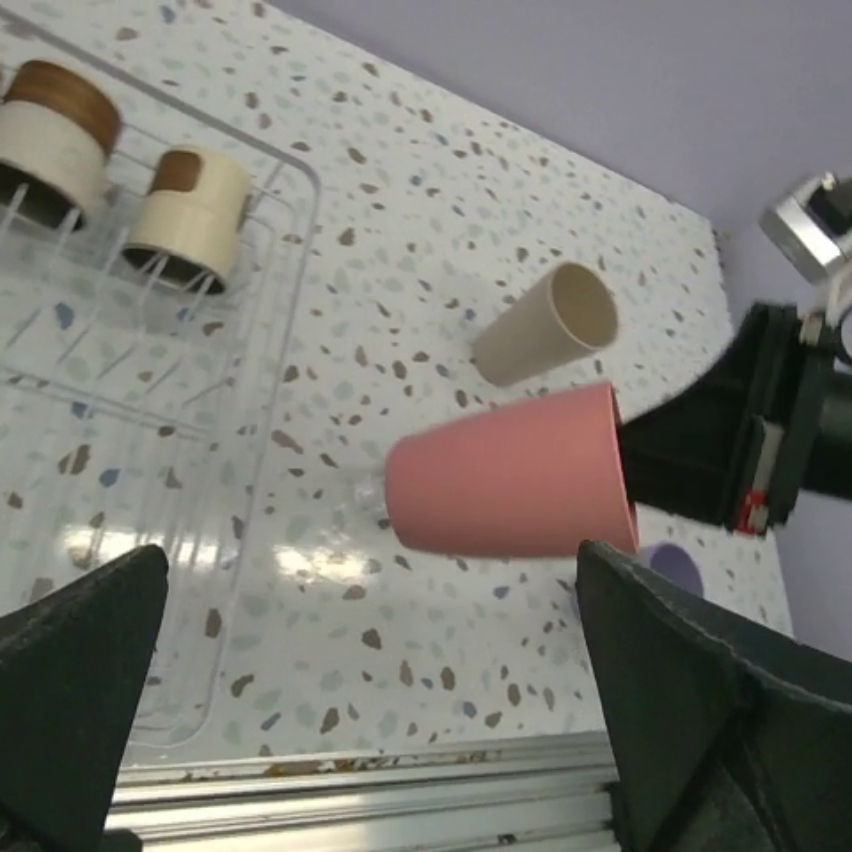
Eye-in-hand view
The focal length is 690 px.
Measured only along the gripper's pointing direction, how far away from the fingertips is the coral-red cup?
96 mm
how far the dish rack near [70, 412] from gripper fingers
404 mm
How far do I shift left or right to line up with the coral-red cup?
right 56 mm
